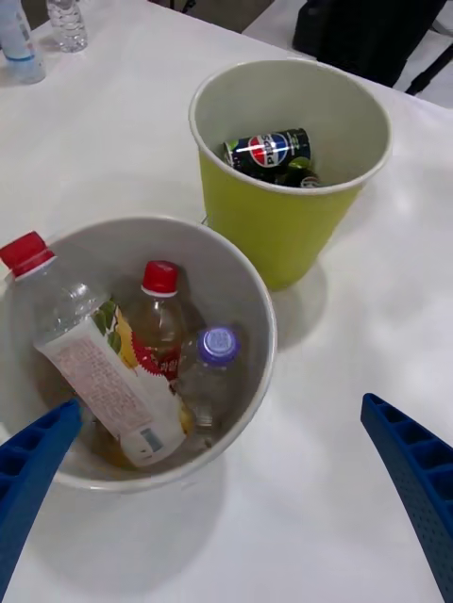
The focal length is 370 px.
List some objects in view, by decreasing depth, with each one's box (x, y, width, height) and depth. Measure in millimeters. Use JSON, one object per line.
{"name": "clear plastic water bottle", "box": [46, 0, 42, 53], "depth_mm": 730}
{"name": "black soda can", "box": [278, 168, 43, 20], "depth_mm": 460}
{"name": "black soda can", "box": [224, 128, 87, 56], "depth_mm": 434}
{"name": "yellow-green bucket", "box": [189, 58, 202, 231], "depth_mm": 380}

